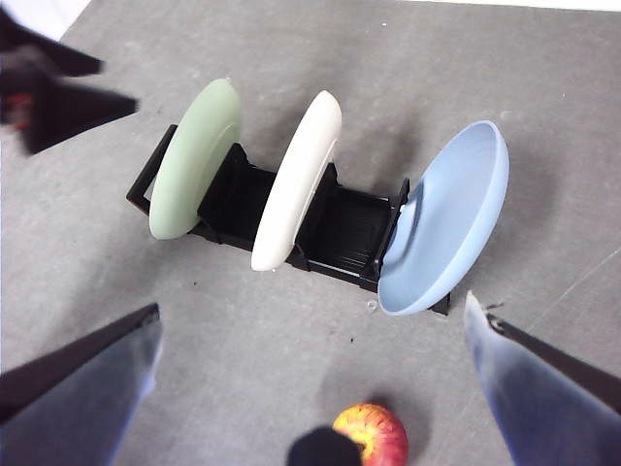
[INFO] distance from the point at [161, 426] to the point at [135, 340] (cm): 44
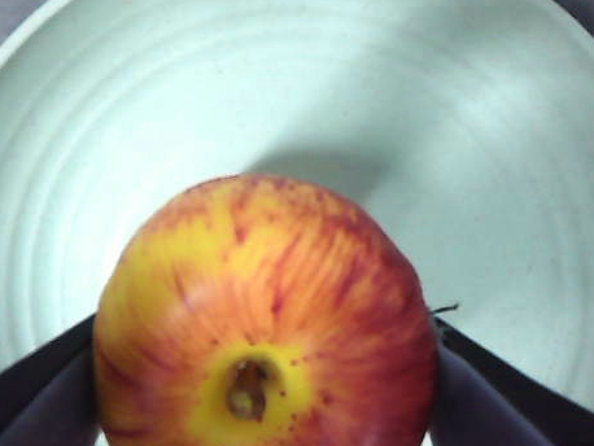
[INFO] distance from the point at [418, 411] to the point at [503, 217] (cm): 8
